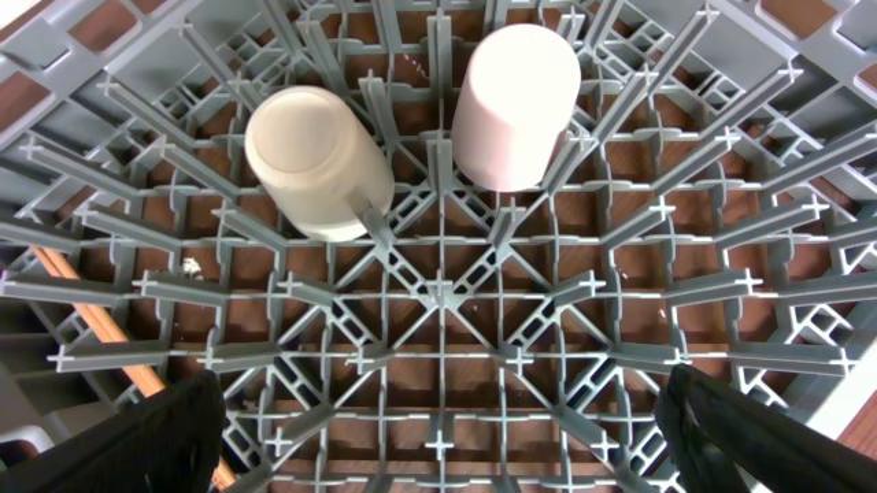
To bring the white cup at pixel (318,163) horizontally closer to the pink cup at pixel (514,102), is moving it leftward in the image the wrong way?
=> Yes.
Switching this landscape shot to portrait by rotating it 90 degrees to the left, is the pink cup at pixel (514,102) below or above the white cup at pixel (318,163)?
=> Above.
